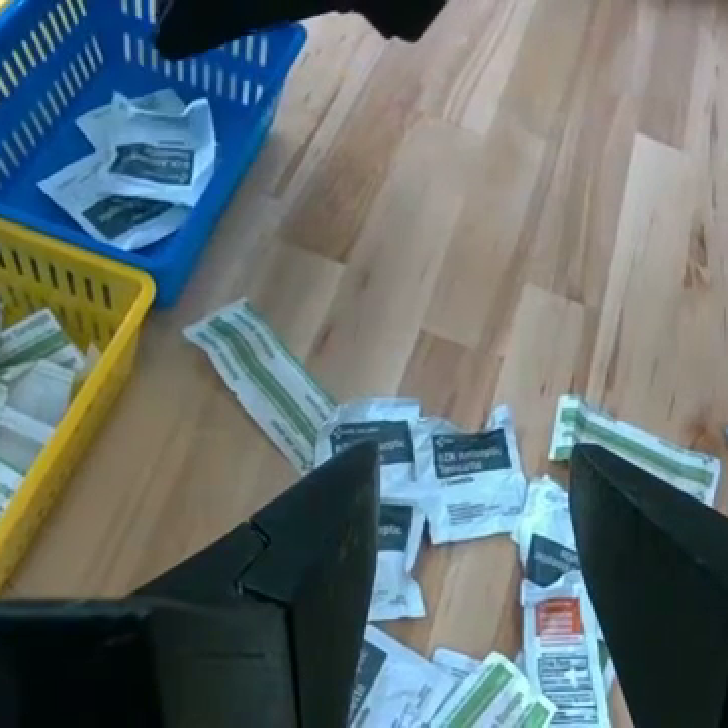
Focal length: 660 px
Let's figure out how wide the green-and-white strip packet near (x=286, y=403) is. In millimetres, please. Answer: 30
What is the maximum extent of the green-and-white strip packet near (x=286, y=403), in millimetres? Answer: 71
Estimate how far from the lens the green-and-white strip packet near (x=286, y=403) is. In millimetres, please. Answer: 283
